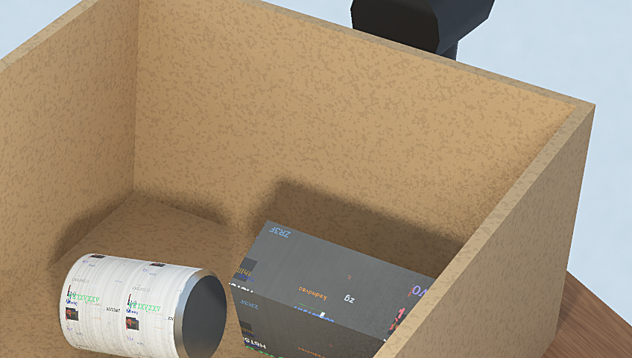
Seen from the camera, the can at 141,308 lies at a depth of 148 centimetres.
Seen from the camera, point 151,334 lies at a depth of 148 centimetres.
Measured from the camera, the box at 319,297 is 148 centimetres away.
